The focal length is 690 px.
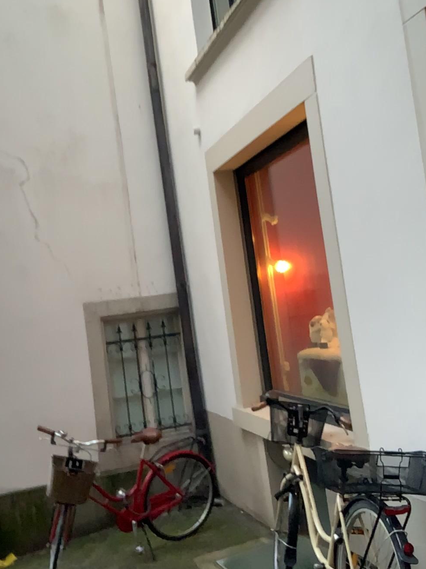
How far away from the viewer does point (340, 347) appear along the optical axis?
3.78m

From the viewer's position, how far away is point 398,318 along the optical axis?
3.24 meters

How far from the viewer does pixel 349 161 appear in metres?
3.49

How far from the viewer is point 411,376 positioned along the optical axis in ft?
10.5

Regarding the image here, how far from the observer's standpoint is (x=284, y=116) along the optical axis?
13.6 feet

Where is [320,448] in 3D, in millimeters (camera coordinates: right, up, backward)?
(524, -797, -3448)

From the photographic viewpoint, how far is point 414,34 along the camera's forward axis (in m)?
2.79

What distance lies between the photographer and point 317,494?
357 cm

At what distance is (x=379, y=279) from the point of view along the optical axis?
132 inches

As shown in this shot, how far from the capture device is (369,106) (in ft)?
10.6
